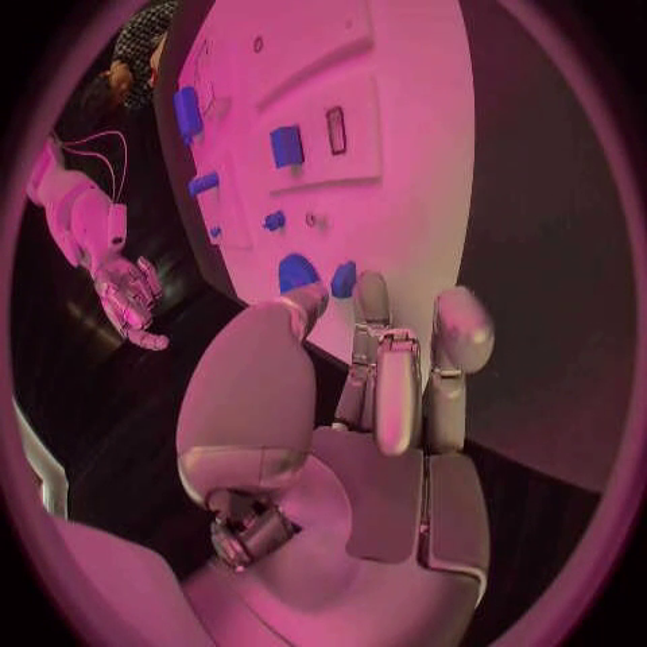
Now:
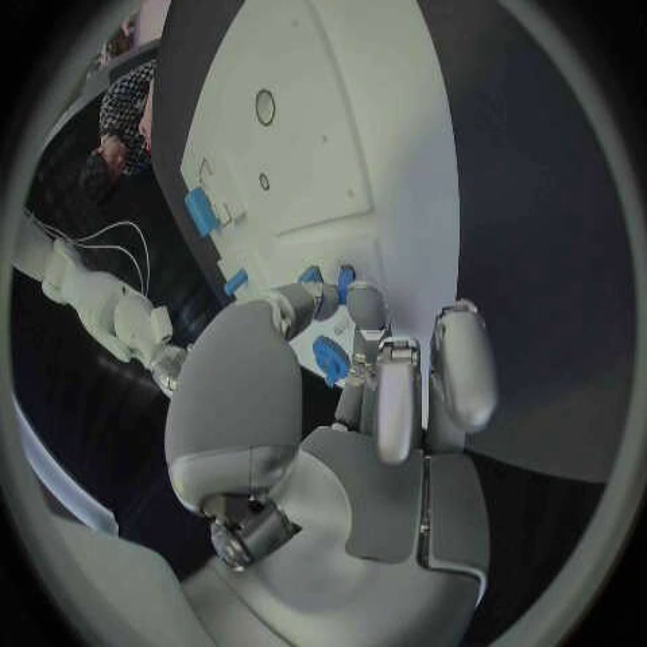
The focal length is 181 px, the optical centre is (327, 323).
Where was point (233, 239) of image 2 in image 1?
[214, 142]
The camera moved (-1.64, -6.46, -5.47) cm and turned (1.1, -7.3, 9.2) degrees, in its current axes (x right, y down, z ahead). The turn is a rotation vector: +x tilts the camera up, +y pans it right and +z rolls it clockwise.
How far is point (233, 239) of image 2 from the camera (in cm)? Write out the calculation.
Same point in image 1: (214, 142)
Lens distortion: too large to triangulate
Depth by eye ≈ 24.6 cm
